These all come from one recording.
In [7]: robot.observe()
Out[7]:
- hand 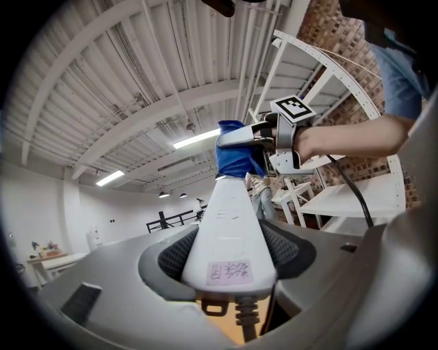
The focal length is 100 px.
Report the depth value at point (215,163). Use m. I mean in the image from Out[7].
4.41
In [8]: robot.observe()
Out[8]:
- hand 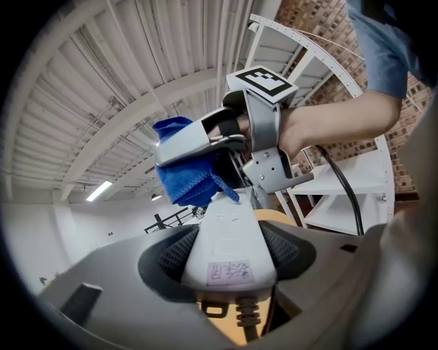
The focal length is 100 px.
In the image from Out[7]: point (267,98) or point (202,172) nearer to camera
point (267,98)
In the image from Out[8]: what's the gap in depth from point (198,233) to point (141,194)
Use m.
3.89
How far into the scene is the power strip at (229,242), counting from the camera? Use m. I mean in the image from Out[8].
0.05
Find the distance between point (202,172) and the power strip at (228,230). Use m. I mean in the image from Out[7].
4.60
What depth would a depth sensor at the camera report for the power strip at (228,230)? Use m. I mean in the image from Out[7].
0.08
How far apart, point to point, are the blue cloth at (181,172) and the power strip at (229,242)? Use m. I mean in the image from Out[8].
0.10
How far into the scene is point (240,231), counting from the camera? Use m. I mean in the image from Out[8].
0.06
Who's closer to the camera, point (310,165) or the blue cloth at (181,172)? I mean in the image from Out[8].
blue cloth at (181,172)
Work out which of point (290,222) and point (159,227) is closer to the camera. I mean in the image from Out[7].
point (290,222)
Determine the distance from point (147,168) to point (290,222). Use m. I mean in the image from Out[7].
3.87
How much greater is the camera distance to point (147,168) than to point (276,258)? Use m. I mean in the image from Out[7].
2.87
